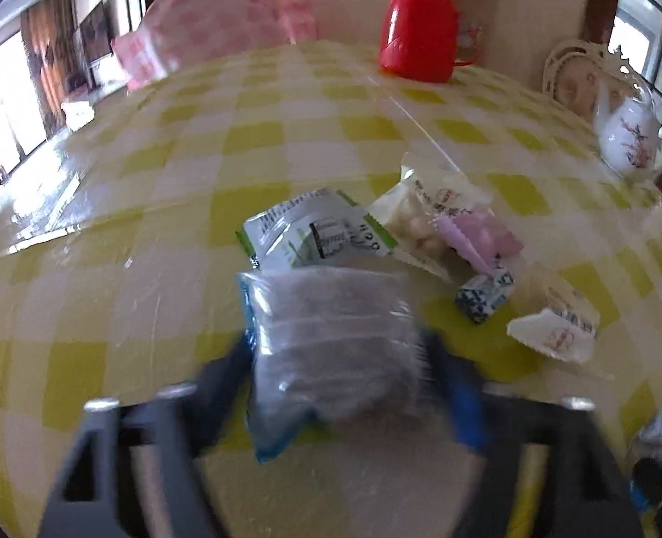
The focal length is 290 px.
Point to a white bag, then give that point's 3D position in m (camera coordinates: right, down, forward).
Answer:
[416, 221], at (0.045, -0.025, 0.146)

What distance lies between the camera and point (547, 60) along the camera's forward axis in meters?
0.668

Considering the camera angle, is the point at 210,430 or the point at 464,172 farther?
the point at 464,172

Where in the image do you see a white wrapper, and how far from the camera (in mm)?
(555,332), 98 mm

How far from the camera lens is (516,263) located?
0.519 feet

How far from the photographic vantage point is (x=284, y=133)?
0.245m

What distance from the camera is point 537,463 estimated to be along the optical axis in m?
0.084

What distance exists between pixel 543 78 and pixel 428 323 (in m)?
1.308

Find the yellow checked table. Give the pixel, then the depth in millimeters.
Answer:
(157, 281), 144 millimeters

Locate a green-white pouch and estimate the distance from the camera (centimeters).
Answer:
[314, 234], 13.0 centimeters

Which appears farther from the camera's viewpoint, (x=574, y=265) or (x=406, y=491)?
(x=574, y=265)

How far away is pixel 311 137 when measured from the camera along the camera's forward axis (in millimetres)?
241

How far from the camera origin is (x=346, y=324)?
0.102 m

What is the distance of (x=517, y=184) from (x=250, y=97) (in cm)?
32.7

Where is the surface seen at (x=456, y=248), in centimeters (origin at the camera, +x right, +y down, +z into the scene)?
(6.3, -1.0, 13.3)

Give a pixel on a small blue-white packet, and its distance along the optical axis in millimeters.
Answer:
(483,297), 128 millimeters

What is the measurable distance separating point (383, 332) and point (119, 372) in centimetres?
13.2

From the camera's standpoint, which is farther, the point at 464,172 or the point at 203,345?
the point at 464,172

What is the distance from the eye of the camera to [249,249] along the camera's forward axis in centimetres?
15.4

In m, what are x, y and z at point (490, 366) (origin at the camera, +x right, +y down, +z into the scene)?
(0.078, 0.049, 0.119)

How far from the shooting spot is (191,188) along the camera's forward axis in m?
0.194

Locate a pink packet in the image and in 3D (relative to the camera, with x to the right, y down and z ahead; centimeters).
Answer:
[476, 234], at (7.3, -1.7, 12.9)

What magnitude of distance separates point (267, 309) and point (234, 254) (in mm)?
68
